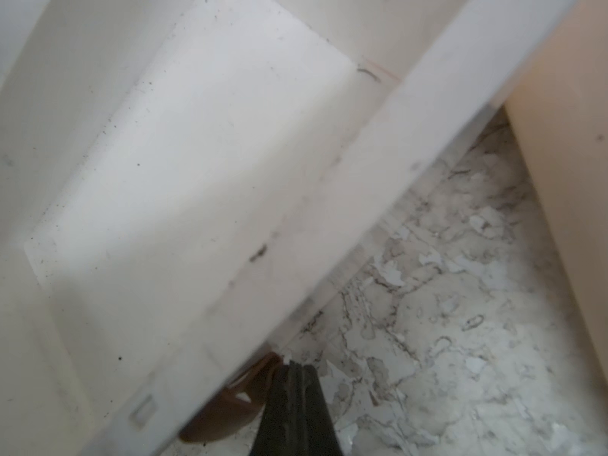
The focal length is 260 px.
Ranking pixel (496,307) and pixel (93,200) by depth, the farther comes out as pixel (93,200).
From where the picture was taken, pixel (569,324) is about ninety-six millimetres away.
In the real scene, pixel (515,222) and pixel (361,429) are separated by one hundred one millimetres, point to point.
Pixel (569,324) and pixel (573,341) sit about six millimetres from each other.
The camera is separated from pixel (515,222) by one hundred three millimetres.
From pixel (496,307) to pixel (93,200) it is two hundred twenty-one millimetres.
